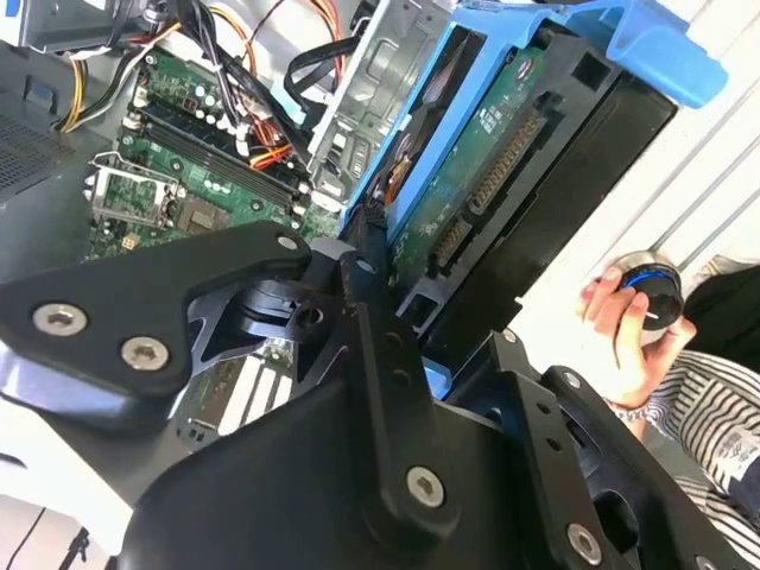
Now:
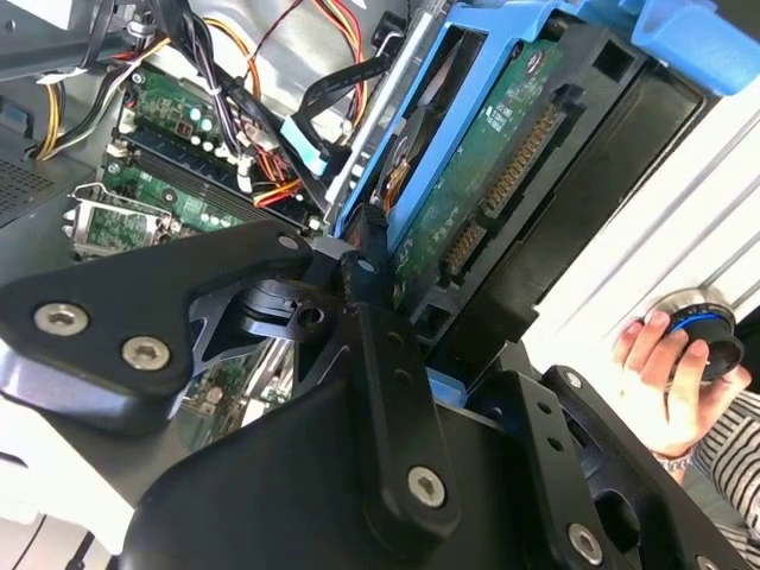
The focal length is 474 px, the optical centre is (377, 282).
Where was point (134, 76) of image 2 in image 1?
[147, 58]
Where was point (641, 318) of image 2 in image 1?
[599, 278]
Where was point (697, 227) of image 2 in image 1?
[644, 194]
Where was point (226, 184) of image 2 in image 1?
[226, 151]
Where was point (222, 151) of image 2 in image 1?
[223, 123]
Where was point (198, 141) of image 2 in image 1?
[202, 115]
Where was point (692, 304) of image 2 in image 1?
[643, 264]
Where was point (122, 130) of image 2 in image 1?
[137, 104]
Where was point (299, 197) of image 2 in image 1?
[290, 165]
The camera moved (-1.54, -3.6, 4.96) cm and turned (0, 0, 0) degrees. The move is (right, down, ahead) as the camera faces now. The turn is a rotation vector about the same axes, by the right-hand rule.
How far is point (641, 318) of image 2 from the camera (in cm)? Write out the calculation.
Match in image 1: (599, 278)
Lens distortion: small
With the camera's turn undone = (599, 278) rotated by (0, 0, 0) degrees = (599, 278)
Parallax in x = 599 - 641 = -42 px
Pixels from centre = 599 - 377 = 222 px
Depth = (focal length * move right - pixels from centre * move ahead) / parallax = (474 * (-1.54) - 222 * 4.96) / (-42) = (-729.96 - 1101.12) / (-42) = -1831.08 / (-42) = 43.6 cm
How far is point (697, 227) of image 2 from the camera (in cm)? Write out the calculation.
Match in image 1: (644, 194)
Lens distortion: small
With the camera's turn undone = (644, 194) rotated by (0, 0, 0) degrees = (644, 194)
Parallax in x = 644 - 697 = -53 px
Pixels from centre = 644 - 377 = 267 px
Depth = (focal length * move right - pixels from centre * move ahead) / parallax = (474 * (-1.54) - 267 * 4.96) / (-53) = (-729.96 - 1324.32) / (-53) = -2054.28 / (-53) = 38.8 cm
